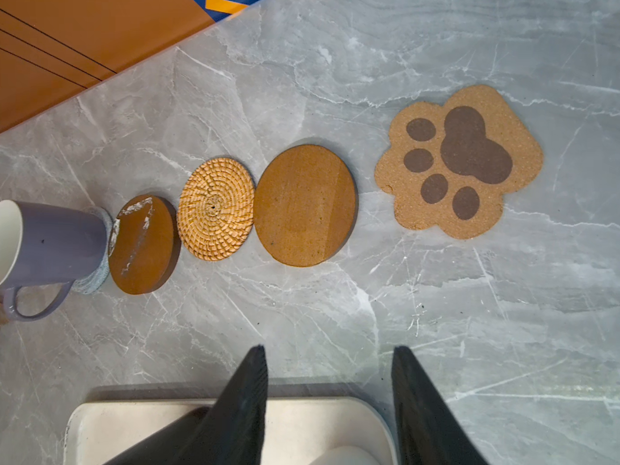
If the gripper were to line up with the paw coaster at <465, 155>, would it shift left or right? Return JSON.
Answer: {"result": "right"}
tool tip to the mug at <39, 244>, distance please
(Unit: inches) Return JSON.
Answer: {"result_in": 15.1}
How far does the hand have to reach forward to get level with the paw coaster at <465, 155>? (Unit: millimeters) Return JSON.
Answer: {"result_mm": 171}
